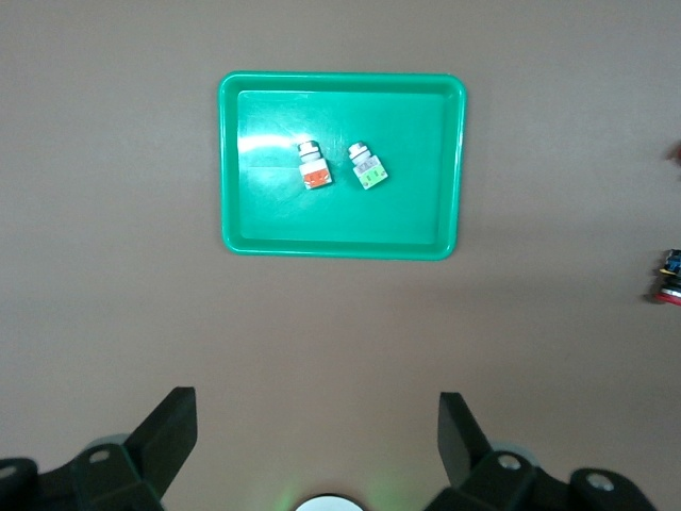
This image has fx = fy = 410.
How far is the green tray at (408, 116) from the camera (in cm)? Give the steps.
Real size ~ 33.4 cm
Edges: (221, 163), (459, 167)
Size in the image = sqrt((459 - 221)**2 + (167 - 163)**2) = 238 px
Depth = focal length * real size / size in the image = 410 * 33.4 / 238 = 57.5 cm
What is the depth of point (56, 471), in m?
0.105
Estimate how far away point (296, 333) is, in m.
0.649
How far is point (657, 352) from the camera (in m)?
0.638
